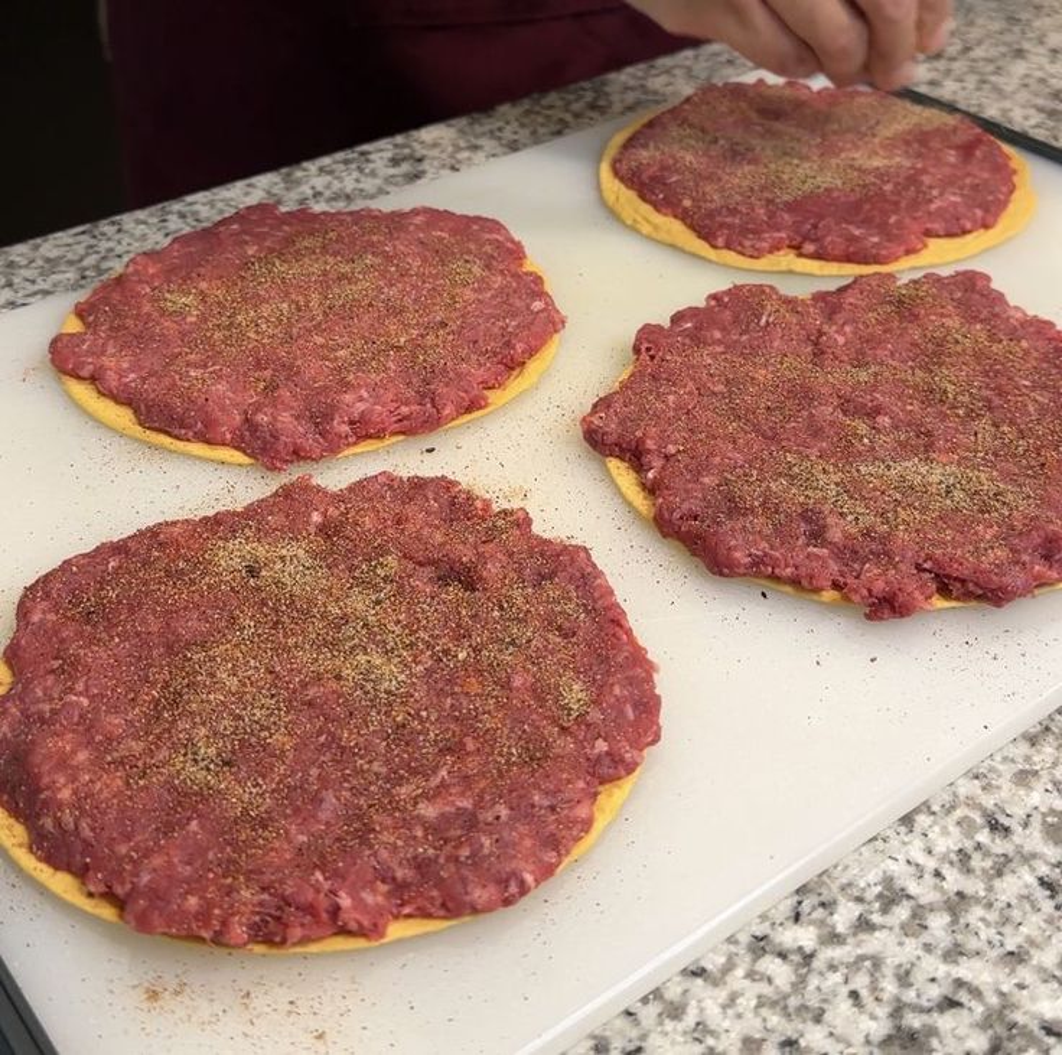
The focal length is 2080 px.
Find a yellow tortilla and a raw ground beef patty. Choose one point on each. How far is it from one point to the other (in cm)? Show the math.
Yellow tortilla: at (233, 456), depth ~ 56.0 cm
Raw ground beef patty: at (310, 326), depth ~ 58.9 cm
Difference across the image ~ 4.2 cm
Depth difference = 58.9 - 56.0 = 2.9 cm
Distance = sqrt(difference across the image**2 + depth difference**2) = sqrt(4.2**2 + 2.9**2) = 5.1 cm
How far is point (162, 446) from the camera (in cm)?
56.4
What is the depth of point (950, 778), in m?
0.49
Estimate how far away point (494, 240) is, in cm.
62.7
